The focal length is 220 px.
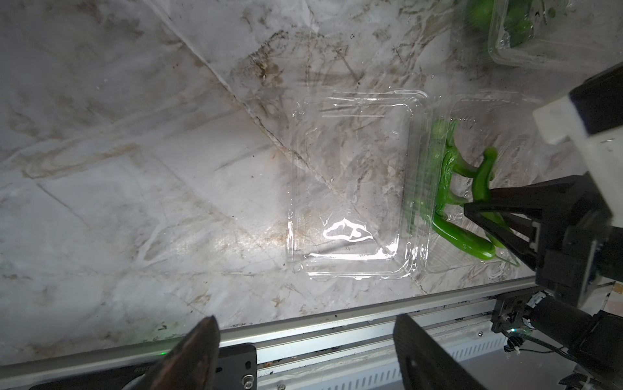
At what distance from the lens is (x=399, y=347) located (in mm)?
89

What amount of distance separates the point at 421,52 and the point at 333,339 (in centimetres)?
33.2

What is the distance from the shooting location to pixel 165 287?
20.8 cm

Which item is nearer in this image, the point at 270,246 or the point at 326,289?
the point at 270,246

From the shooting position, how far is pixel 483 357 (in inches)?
16.12

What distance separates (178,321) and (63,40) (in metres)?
0.230

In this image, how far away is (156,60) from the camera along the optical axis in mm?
167

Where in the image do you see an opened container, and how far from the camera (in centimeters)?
(350, 188), 24.3 centimeters

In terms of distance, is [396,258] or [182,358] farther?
[396,258]

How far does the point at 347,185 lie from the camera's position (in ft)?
0.789

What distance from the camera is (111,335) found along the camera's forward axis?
0.667 feet

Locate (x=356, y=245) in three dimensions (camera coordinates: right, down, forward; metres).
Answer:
(0.058, 0.049, 0.263)

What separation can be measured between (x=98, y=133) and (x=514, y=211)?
0.358 metres

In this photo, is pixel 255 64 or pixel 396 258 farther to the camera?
pixel 396 258

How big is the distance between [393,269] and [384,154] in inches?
5.64

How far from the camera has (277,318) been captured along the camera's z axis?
0.253 m

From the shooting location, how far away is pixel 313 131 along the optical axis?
0.708ft

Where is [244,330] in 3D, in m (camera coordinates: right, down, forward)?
(-0.071, 0.134, 0.244)
